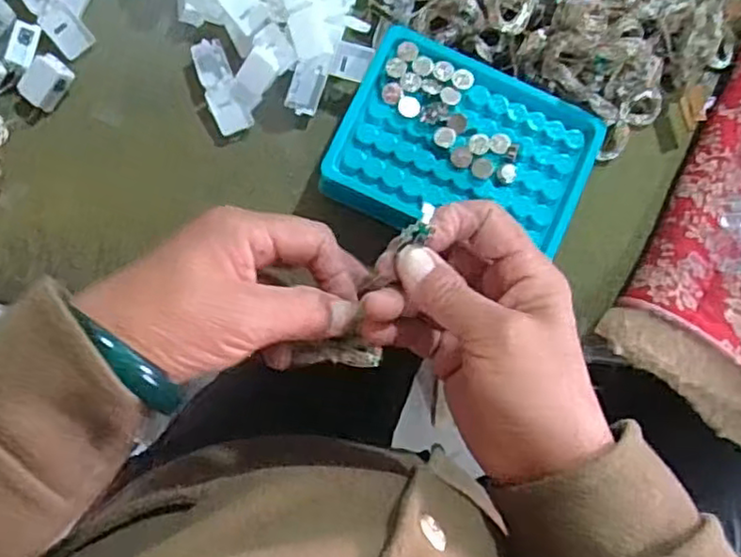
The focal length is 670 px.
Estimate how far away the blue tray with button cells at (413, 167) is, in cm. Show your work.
Opposite edges: (350, 103), (577, 207)
True size: about 13.7 cm
Size in the image = sqrt((577 - 350)^2 + (207 - 103)^2) = 250 px
Depth = focal length * true size / size in the image = 670 * 13.7 / 250 = 36.7 cm
